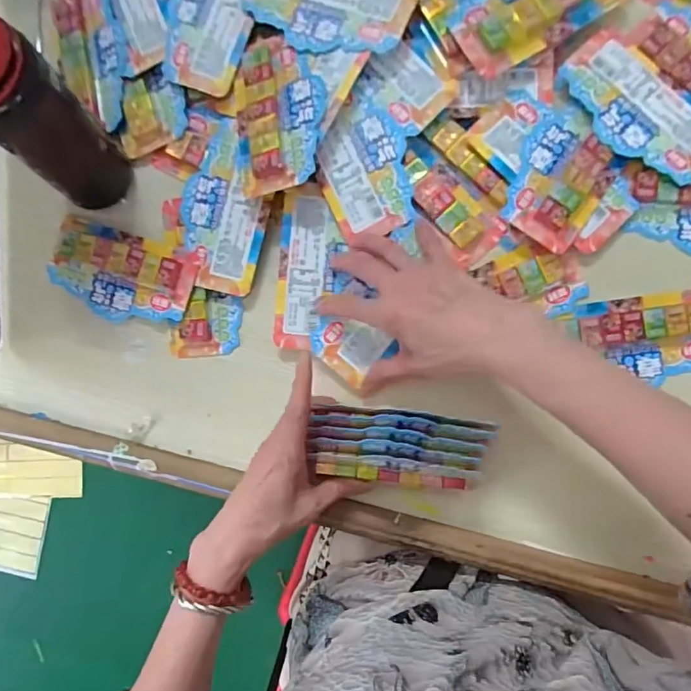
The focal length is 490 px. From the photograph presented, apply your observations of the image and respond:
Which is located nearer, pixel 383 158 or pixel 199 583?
pixel 199 583

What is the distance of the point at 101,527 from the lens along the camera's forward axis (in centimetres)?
105.2

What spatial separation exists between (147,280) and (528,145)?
0.346 meters

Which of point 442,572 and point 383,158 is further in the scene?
point 383,158

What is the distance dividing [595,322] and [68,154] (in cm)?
44.3

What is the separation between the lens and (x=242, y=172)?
446 millimetres

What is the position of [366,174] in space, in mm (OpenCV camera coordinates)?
(17, -140, 453)

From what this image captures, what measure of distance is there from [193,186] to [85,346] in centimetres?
17.3

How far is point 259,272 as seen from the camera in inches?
17.77

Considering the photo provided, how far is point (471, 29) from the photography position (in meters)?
0.450

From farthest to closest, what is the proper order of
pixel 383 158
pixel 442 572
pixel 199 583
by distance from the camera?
1. pixel 383 158
2. pixel 442 572
3. pixel 199 583

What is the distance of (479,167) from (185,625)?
432mm

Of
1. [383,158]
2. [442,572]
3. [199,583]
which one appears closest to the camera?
[199,583]

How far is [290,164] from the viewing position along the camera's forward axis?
0.433m

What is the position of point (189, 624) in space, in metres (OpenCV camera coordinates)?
(-0.111, 0.198, 0.319)

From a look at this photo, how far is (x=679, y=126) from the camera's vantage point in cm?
44.6

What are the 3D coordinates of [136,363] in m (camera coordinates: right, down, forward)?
(-0.190, 0.019, 0.447)

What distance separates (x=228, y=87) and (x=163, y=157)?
0.084 m

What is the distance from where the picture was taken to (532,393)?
1.106 feet

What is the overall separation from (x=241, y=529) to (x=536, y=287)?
1.024ft

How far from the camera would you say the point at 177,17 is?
0.487 meters

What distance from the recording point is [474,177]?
455 mm
